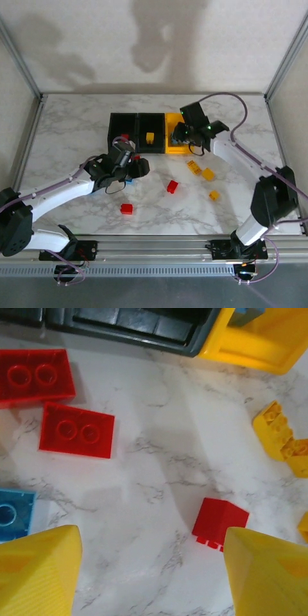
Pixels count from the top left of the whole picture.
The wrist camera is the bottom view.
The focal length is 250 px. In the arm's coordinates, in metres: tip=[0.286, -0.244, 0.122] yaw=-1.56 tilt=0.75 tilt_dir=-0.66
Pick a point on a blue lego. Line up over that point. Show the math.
Blue lego: pixel (3, 513)
Going straight down, the gripper lands at: (80, 505)
Gap right in the picture ≈ -0.052 m
Gap up in the picture ≈ 0.001 m
Picture right, in the arm's axes = (cos(yaw), sin(yaw)) = (cos(-1.56), sin(-1.56)) = (0.011, -1.000)
Picture up, in the arm's axes = (-sin(yaw), cos(yaw)) = (1.000, 0.011)
Move = gap right × picture right + gap up × picture up = -0.052 × (0.011, -1.000) + 0.001 × (1.000, 0.011) = (0.000, 0.052) m
Goal = tip + move = (0.286, -0.244) + (0.000, 0.052) = (0.286, -0.192) m
Distance to move = √(0.000² + 0.052²) = 0.052 m
Lined up before moving (within 0.02 m)? 0.052 ≥ 0.02, so no
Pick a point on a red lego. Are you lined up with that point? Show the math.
Red lego: pixel (220, 523)
Going straight down, the gripper lands at: (80, 505)
Gap right in the picture ≈ 0.112 m
Gap up in the picture ≈ -0.017 m
Picture right, in the arm's axes = (cos(yaw), sin(yaw)) = (cos(-1.56), sin(-1.56)) = (0.011, -1.000)
Picture up, in the arm's axes = (-sin(yaw), cos(yaw)) = (1.000, 0.011)
Move = gap right × picture right + gap up × picture up = 0.112 × (0.011, -1.000) + (-0.017) × (1.000, 0.011) = (-0.016, -0.112) m
Goal = tip + move = (0.286, -0.244) + (-0.016, -0.112) = (0.270, -0.356) m
Distance to move = √((-0.016)² + (-0.112)²) = 0.113 m
Lined up (within 0.02 m)? 0.113 ≥ 0.02, so no
